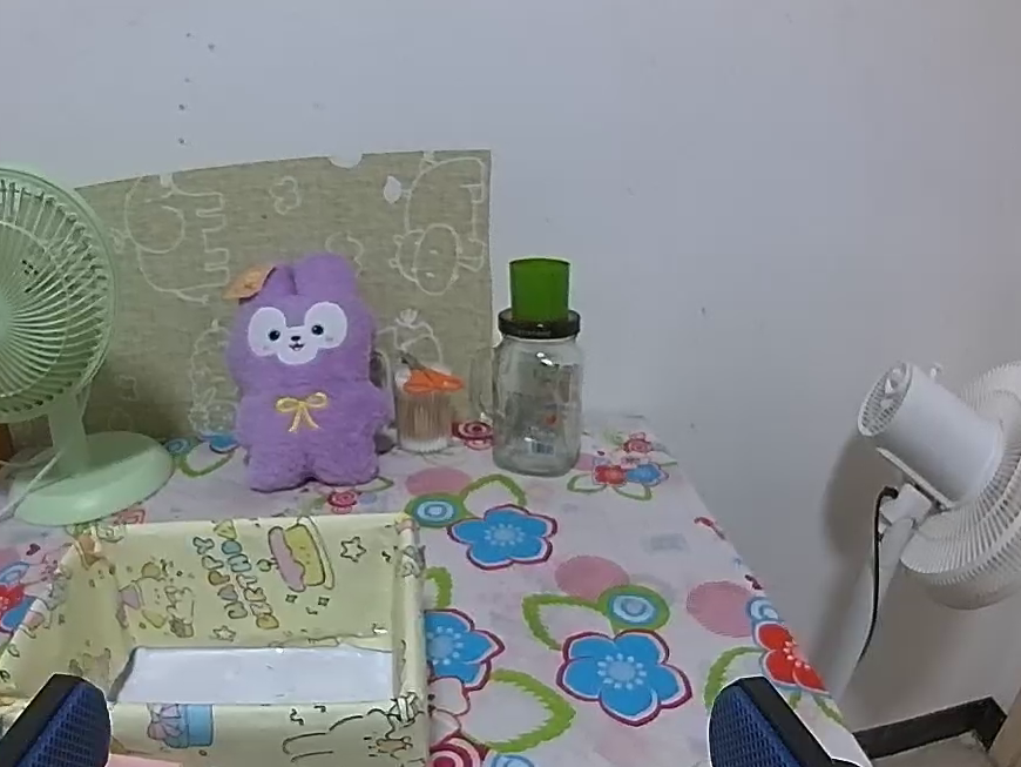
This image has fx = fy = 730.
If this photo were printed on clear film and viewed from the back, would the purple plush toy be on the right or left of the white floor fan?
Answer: Right.
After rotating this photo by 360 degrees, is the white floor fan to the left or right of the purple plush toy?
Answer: Right.
